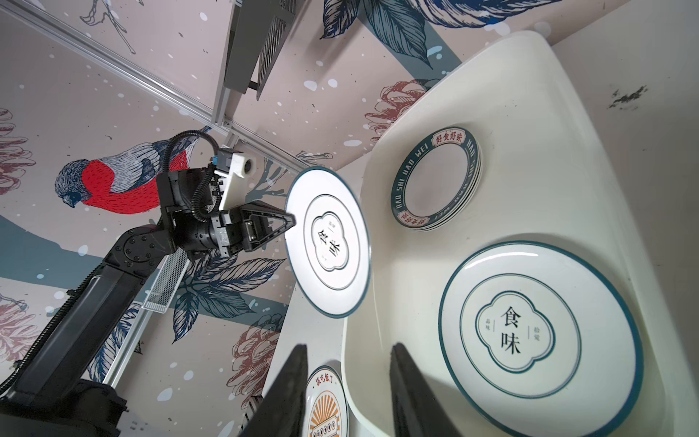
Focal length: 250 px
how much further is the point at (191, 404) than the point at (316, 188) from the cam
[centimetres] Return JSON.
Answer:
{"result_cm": 37.4}
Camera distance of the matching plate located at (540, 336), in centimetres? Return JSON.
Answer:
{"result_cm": 24.8}
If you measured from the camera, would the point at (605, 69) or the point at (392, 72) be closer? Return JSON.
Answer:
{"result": "point at (605, 69)"}
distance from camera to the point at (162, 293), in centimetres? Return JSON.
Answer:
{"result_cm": 64.3}
